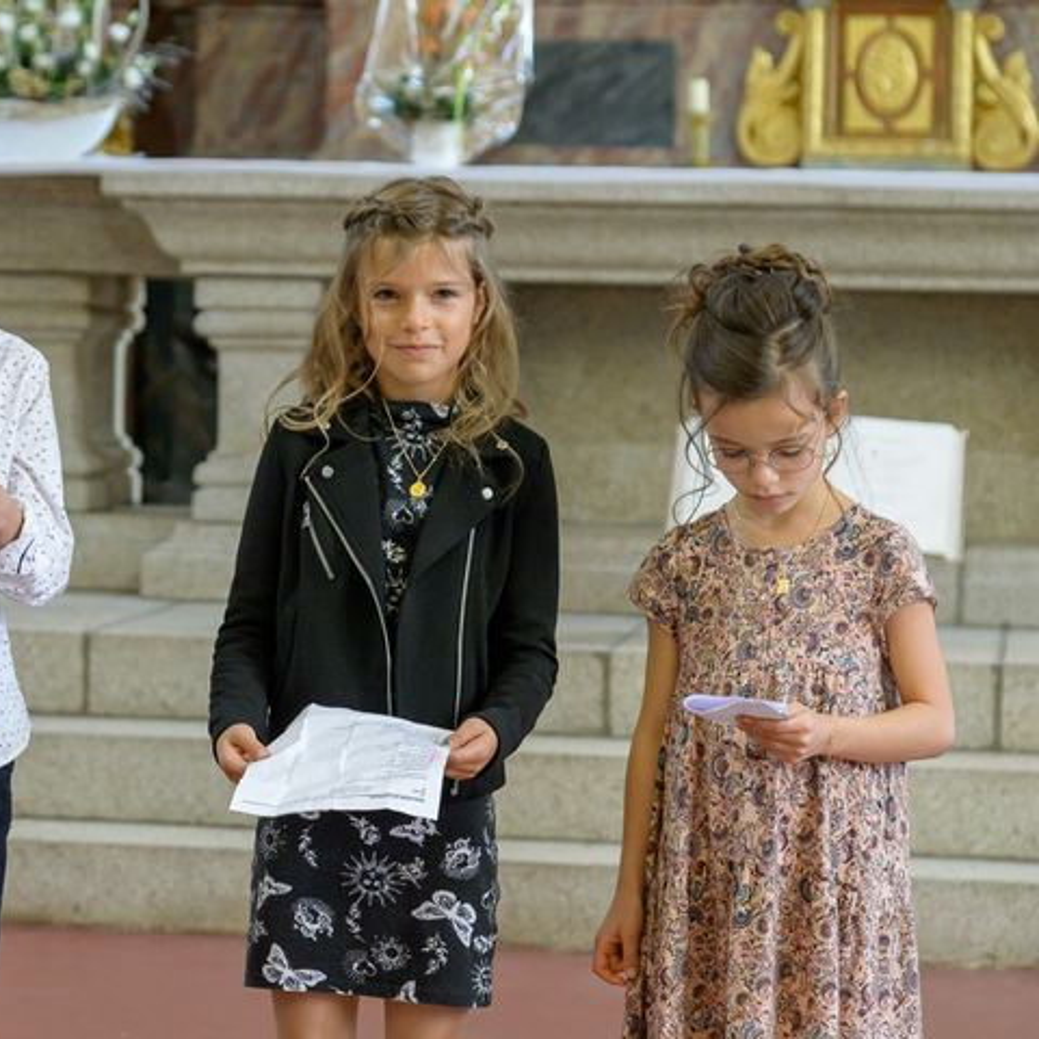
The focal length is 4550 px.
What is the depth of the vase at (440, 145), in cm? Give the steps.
Opposite edges: (409, 144), (465, 144)
True span ≈ 13.9 cm
Span in the image = 465 − 409 = 56 px
Distance = focal length × true span ÷ span in the image = 4550 × 13.9 ÷ 56 = 1129.4 cm
